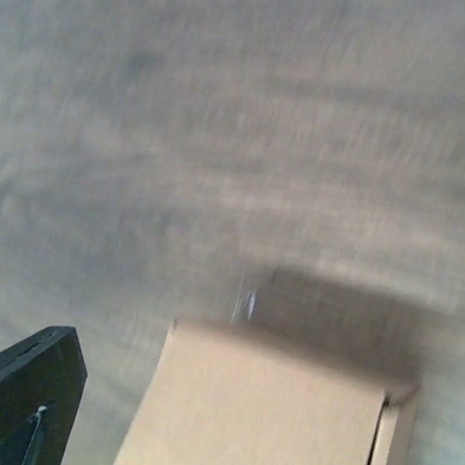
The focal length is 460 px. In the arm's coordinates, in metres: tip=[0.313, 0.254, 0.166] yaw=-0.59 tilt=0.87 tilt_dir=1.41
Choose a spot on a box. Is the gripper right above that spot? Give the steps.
Box: at (241, 398)
Where the gripper would land: (431, 350)
Gap right in the image ≈ -0.067 m
Gap up in the image ≈ -0.019 m
Image right, in the arm's axes = (cos(yaw), sin(yaw)) = (cos(-0.59), sin(-0.59)) = (0.831, -0.556)
Image up, in the arm's axes = (-sin(yaw), cos(yaw)) = (0.556, 0.831)
Move = gap right × image right + gap up × image up = -0.067 × (0.831, -0.556) + (-0.019) × (0.556, 0.831) = (-0.066, 0.021) m
New position = tip + move = (0.313, 0.254) + (-0.066, 0.021) = (0.247, 0.275) m
Distance to move = √((-0.066)² + 0.021²) = 0.069 m
Lined up (within 0.02 m)? 0.069 ≥ 0.02, so no
